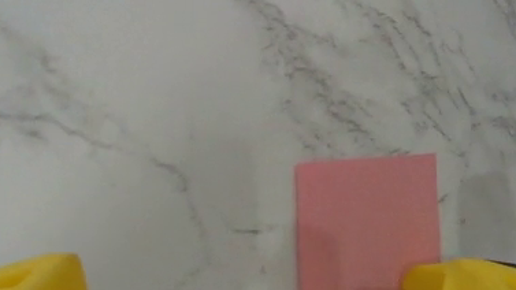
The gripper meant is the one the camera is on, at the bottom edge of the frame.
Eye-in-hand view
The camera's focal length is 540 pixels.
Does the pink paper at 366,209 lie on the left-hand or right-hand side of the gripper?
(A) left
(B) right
B
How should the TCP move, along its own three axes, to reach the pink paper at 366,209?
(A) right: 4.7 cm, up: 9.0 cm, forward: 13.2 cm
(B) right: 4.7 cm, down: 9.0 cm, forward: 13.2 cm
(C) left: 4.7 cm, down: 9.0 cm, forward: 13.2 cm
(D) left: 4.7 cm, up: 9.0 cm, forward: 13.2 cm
B
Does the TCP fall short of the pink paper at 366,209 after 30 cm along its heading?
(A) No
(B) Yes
A
